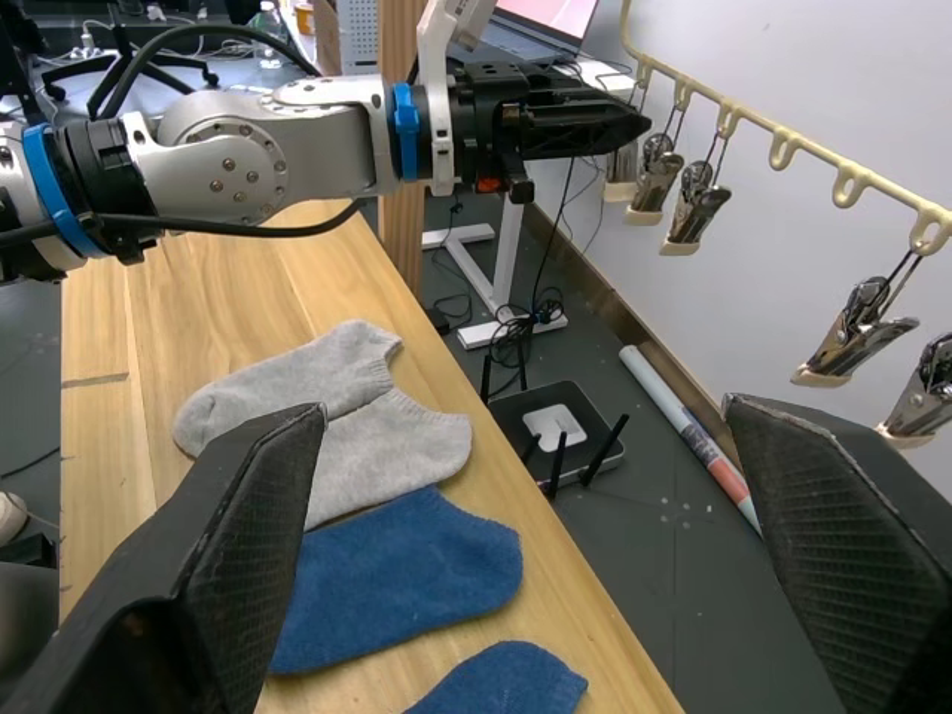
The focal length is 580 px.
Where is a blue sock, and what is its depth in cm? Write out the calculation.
Location: (414, 565)
Edge pixels: (364, 515), (406, 639)
Apparent size = sqrt((406 - 364)^2 + (639 - 515)^2) = 131 px
Real size ≈ 8.0 cm
Depth = focal length * real size / apparent size = 580 * 8.0 / 131 = 35.4 cm
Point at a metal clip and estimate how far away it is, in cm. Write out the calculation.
Location: (659, 164)
Edge pixels: (641, 224), (669, 136)
Apparent size = sqrt((669 - 641)^2 + (224 - 136)^2) = 92 px
Real size ≈ 5.7 cm
Depth = focal length * real size / apparent size = 580 * 5.7 / 92 = 35.9 cm
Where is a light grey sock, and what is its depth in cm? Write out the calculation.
Location: (338, 371)
Edge pixels: (178, 444), (401, 341)
Apparent size = sqrt((401 - 178)^2 + (444 - 341)^2) = 246 px
Real size ≈ 18.6 cm
Depth = focal length * real size / apparent size = 580 * 18.6 / 246 = 43.9 cm
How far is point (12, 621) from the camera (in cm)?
35.4
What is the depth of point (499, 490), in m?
0.41
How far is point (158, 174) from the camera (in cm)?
26.2
